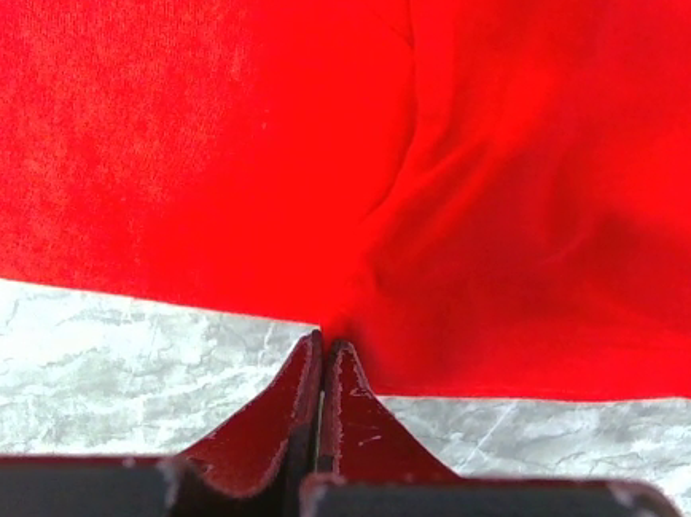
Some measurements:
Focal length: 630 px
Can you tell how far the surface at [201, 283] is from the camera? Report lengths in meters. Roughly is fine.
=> 0.16 meters from the camera.
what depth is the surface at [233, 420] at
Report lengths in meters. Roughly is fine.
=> Close to 0.09 meters.
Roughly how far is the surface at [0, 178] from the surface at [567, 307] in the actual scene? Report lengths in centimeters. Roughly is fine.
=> It's about 14 centimeters.
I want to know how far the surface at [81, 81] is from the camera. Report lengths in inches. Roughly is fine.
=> It's about 5 inches away.
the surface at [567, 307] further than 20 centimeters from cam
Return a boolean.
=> false
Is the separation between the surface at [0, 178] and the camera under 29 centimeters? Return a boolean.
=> true
